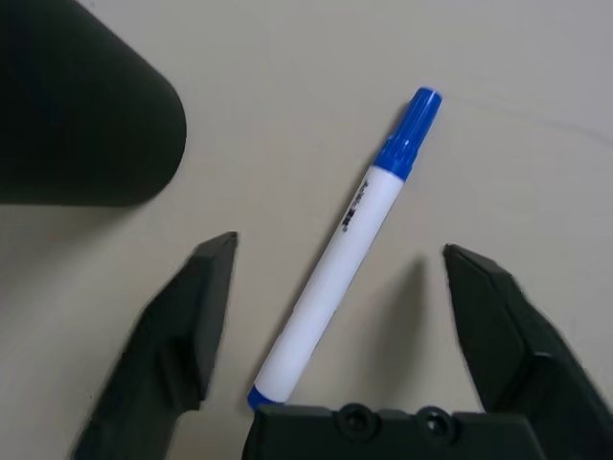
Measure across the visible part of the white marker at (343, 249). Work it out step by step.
Actual span ~ 1.4 cm
Opposite edges: (328, 241), (362, 259)
Span in the image = sqrt((362 - 328)**2 + (259 - 241)**2) = 38 px
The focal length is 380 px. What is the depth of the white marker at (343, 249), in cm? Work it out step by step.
Depth = focal length * actual span / span in the image = 380 * 1.4 / 38 = 14.0 cm
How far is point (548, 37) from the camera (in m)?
0.14
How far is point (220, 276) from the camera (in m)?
0.11
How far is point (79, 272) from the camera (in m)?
0.17
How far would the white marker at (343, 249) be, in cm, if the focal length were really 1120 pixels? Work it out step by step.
Depth = focal length * actual span / span in the image = 1120 * 1.4 / 38 = 41.3 cm
